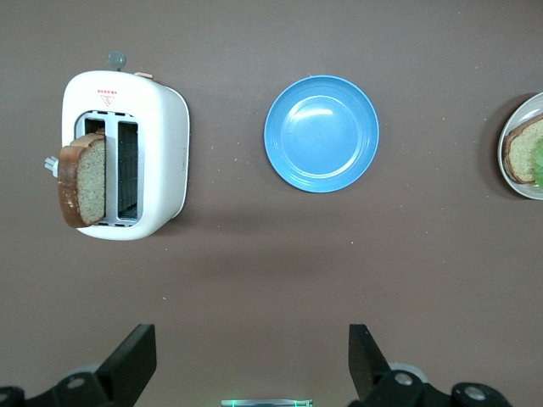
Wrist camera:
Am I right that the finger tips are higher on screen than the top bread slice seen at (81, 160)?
no
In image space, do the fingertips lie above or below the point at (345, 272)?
below
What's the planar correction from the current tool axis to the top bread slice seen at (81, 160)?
left 20.5 cm; up 9.6 cm
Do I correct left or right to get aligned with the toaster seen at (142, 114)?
left
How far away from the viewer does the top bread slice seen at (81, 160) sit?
around 36.5 cm
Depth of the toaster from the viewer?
around 41.5 cm
